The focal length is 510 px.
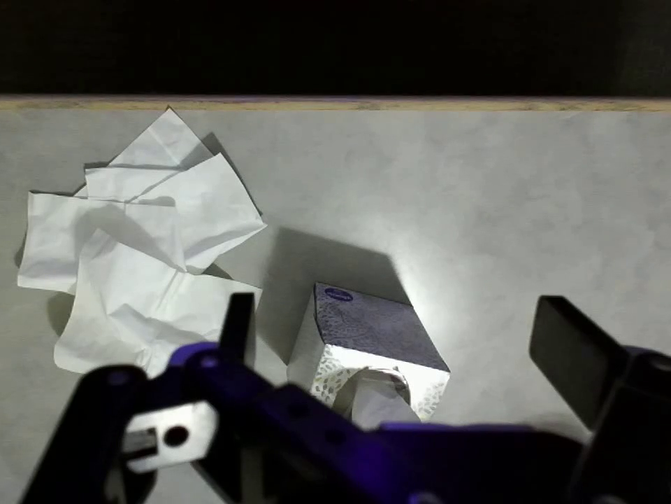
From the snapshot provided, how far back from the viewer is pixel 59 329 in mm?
542

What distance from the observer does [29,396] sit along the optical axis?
0.569 m

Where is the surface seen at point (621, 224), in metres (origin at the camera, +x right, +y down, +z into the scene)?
(0.302, -0.029, 0.566)

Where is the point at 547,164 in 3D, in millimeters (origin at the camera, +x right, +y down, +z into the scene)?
(213, -88, 533)

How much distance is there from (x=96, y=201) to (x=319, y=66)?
85.3 cm

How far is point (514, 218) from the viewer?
0.550 metres

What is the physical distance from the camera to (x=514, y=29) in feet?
4.112

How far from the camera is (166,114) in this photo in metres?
0.474

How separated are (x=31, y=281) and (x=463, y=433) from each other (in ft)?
1.729

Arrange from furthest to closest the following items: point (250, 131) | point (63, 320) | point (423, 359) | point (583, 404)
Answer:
point (63, 320) → point (250, 131) → point (423, 359) → point (583, 404)

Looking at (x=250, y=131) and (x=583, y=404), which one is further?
(x=250, y=131)

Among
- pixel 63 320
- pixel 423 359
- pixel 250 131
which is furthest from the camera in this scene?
pixel 63 320

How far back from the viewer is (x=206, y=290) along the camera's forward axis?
20.36 inches

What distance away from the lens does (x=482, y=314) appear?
58.7 cm

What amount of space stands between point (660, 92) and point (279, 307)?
1258 mm

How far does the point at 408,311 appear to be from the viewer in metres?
0.548

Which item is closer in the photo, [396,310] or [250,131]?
[250,131]

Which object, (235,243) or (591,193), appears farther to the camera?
(591,193)

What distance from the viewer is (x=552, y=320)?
15.4cm

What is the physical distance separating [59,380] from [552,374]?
1.865 ft

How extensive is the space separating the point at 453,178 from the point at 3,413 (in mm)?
570

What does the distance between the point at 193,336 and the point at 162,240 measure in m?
0.102

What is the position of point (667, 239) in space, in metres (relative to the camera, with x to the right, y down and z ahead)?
(0.357, -0.013, 0.579)
